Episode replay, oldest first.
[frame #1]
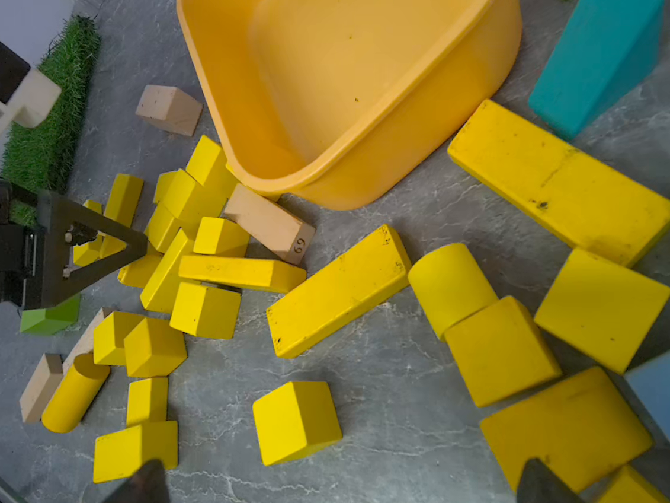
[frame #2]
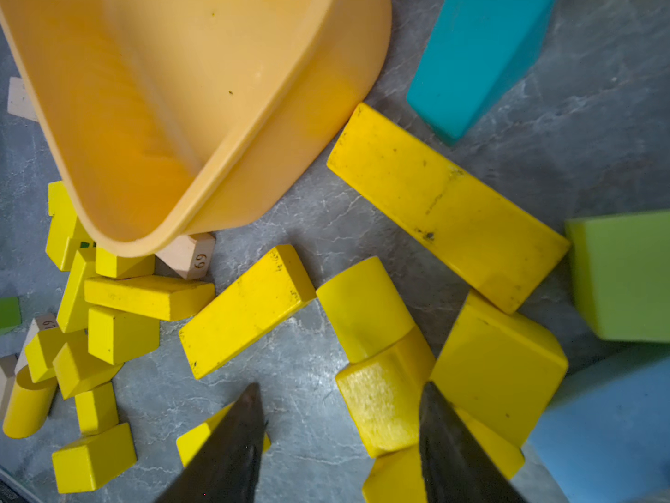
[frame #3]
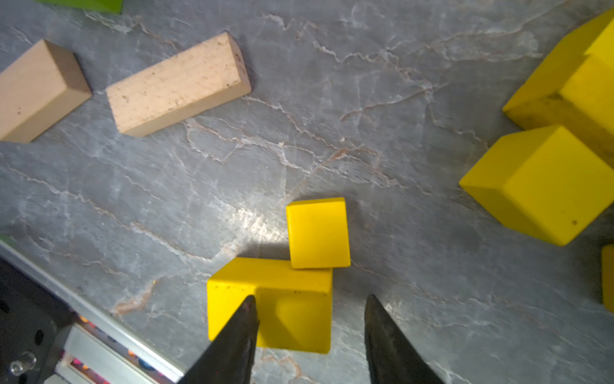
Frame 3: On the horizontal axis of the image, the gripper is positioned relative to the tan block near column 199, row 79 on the right.
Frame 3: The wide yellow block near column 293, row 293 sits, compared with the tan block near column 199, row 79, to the right in the photo.
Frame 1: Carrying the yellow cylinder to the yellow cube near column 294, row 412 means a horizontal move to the left in the frame.
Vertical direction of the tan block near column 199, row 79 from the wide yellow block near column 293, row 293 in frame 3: up
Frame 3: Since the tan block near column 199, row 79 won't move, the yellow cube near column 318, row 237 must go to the left in the image to meet it.
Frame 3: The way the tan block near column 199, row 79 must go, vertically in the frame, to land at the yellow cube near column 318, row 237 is down.
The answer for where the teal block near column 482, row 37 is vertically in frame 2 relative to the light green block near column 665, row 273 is up.
